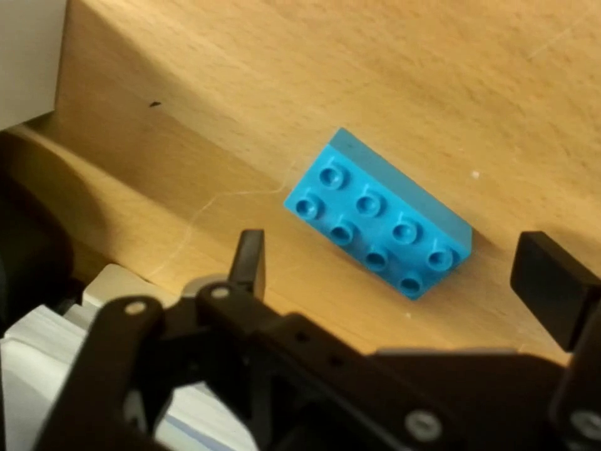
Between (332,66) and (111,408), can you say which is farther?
(332,66)

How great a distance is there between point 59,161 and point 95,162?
0.82 inches

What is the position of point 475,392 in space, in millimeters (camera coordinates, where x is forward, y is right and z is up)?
(84, 32, -31)

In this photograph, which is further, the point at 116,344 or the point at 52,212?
the point at 52,212

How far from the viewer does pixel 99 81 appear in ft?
0.64

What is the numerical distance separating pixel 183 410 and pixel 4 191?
0.467ft

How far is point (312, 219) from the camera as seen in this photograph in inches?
6.48

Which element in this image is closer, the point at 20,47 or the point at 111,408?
the point at 111,408

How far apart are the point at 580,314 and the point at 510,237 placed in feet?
0.17

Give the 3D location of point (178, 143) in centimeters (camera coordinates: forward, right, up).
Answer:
(19.7, -5.2, 3.5)

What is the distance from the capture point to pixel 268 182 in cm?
19.3

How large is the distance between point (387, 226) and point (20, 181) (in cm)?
19.2

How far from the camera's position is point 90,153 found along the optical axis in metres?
0.21

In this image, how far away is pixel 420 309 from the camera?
0.20 meters

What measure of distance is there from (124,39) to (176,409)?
0.521 ft

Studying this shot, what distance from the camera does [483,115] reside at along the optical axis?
15.3 cm

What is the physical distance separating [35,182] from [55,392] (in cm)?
10.3

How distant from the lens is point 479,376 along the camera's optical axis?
0.09m

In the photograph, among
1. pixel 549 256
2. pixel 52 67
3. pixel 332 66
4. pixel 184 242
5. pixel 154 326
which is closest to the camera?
pixel 154 326

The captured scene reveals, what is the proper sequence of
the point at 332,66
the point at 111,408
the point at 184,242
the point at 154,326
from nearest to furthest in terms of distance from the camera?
the point at 111,408 < the point at 154,326 < the point at 332,66 < the point at 184,242

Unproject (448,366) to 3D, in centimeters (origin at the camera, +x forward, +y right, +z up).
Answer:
(9.1, 2.9, -2.8)

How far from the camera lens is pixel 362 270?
201mm

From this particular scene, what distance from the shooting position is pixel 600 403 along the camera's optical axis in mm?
70
